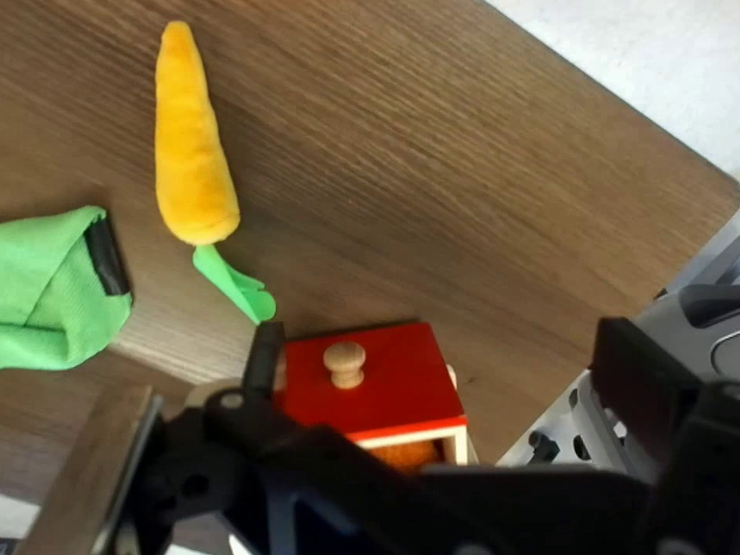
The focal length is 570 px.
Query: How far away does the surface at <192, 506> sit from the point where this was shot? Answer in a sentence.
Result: The surface at <192, 506> is at a depth of 0.113 m.
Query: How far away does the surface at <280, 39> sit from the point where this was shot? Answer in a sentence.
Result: The surface at <280, 39> is at a depth of 0.287 m.
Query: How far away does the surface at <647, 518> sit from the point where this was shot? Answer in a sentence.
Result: The surface at <647, 518> is at a depth of 0.077 m.
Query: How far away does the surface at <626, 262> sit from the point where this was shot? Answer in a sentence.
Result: The surface at <626, 262> is at a depth of 0.372 m.
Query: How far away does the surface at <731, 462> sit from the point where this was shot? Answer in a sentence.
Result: The surface at <731, 462> is at a depth of 0.091 m.
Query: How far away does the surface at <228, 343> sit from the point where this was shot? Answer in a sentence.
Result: The surface at <228, 343> is at a depth of 0.372 m.
